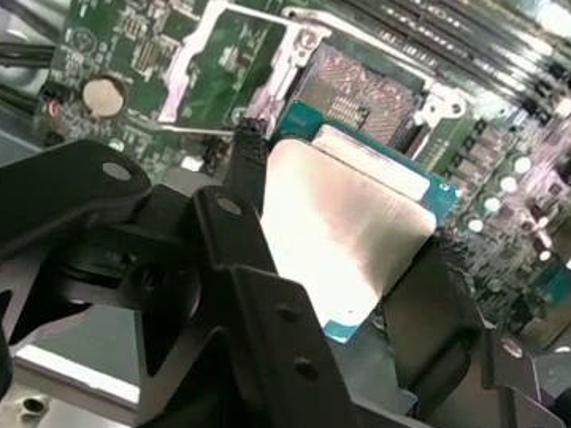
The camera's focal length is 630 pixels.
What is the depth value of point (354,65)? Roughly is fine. 12 inches
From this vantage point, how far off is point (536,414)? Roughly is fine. 4 inches
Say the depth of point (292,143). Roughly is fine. 5 inches
